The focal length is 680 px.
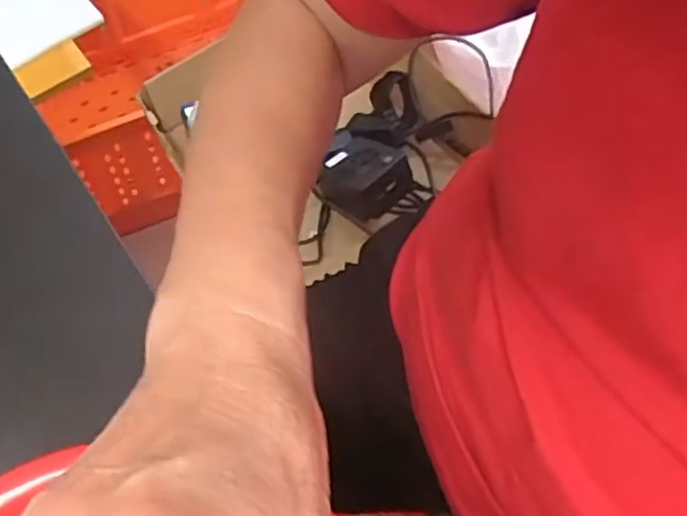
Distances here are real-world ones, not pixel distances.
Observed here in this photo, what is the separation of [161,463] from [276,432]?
3.2 centimetres

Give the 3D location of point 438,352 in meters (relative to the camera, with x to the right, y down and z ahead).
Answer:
(0.047, 0.050, 0.401)

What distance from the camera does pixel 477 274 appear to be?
347 mm

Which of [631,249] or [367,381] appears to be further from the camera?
[367,381]

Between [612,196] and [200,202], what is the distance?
14.9 cm

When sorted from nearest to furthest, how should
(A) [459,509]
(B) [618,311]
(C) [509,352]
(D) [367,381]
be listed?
(B) [618,311] < (C) [509,352] < (A) [459,509] < (D) [367,381]

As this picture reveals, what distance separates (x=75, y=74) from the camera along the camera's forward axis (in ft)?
2.343

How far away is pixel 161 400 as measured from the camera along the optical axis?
179 mm

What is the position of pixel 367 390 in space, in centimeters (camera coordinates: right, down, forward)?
(1.1, 8.7, 48.0)

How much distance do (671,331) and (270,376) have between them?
0.162m

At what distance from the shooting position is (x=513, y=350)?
33.5 centimetres

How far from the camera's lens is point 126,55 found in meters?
1.335

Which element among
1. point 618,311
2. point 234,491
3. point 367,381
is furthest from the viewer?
point 367,381

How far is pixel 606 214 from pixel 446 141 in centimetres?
55.6

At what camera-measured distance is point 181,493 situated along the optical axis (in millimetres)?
150

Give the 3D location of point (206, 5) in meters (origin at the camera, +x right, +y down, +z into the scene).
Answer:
(-0.287, -0.530, 1.357)

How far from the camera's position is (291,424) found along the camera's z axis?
18.1cm

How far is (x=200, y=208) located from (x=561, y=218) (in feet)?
0.478

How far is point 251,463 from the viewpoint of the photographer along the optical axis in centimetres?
16.6

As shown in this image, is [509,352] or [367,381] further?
[367,381]

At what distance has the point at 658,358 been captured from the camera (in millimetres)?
290

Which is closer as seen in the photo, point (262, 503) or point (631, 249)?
point (262, 503)

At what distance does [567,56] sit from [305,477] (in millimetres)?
169
